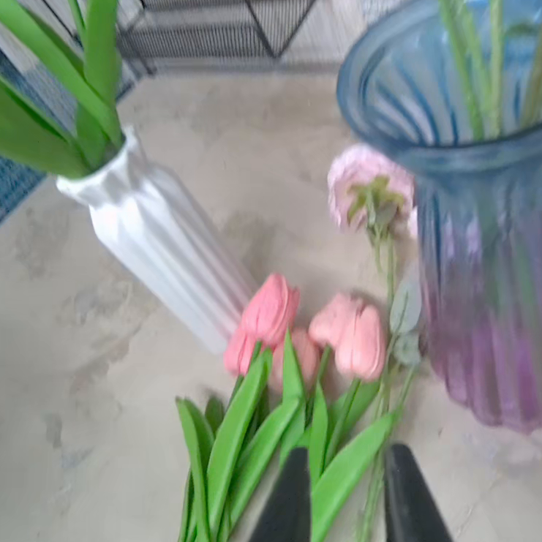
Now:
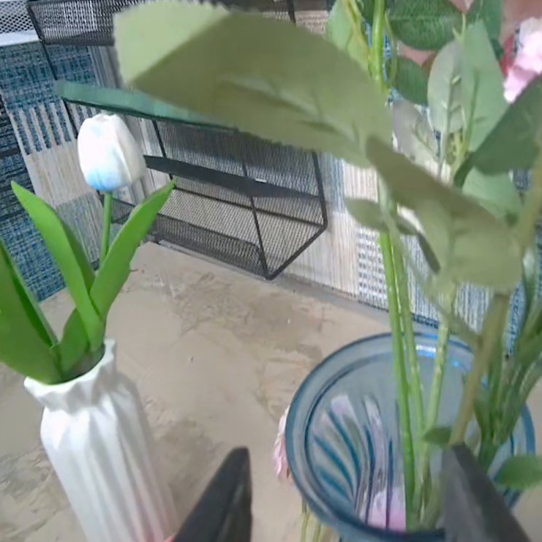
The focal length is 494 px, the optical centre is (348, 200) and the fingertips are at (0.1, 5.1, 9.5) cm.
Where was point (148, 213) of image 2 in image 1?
out of view
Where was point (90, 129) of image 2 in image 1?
out of view
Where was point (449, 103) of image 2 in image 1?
out of view
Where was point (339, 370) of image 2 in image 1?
[380, 43]
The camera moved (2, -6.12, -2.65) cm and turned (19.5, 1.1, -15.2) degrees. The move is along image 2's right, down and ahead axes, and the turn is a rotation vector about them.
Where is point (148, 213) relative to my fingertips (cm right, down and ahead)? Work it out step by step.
Same point in image 1: out of view, so can't triangulate
Depth by eye ~ 32.6 cm
Right of the camera = (x - centre x) * depth / focal length = (148 - 348) * 32.6 / 494 = -13.2 cm
Down from the camera = (y - centre y) * depth / focal length = (213 - 200) * 32.6 / 494 = 0.9 cm
Offset = (right, down, depth) - fingertips = (-13.2, 0.9, 32.6) - (0.1, 5.1, 9.5) = (-13.3, -4.2, 23.1) cm
If I closed now, would that point be between the fingertips? no
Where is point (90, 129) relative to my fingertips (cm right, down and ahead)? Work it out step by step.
Same point in image 1: out of view, so can't triangulate
Depth by eye ~ 29.2 cm
Right of the camera ~ -15.3 cm
Down from the camera ~ -3.9 cm
Offset = (right, down, depth) - fingertips = (-15.3, -3.9, 29.2) - (0.1, 5.1, 9.5) = (-15.4, -9.0, 19.7) cm
If I closed now, would that point be between the fingertips? no
